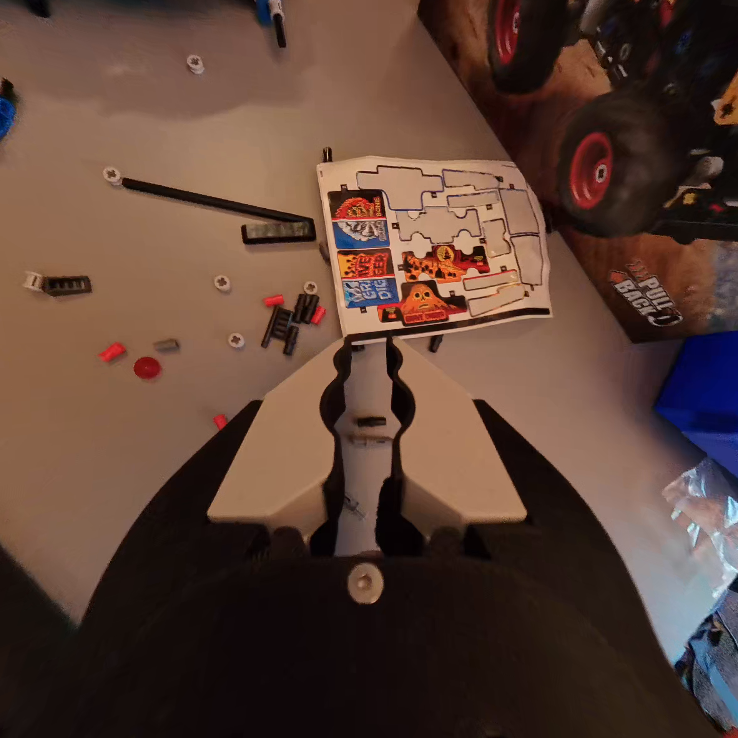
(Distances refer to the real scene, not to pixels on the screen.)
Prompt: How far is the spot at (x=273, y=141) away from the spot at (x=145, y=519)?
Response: 196 mm.

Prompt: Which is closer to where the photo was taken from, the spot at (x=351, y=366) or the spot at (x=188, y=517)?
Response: The spot at (x=188, y=517).

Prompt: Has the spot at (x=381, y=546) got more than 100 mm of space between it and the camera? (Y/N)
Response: Y.

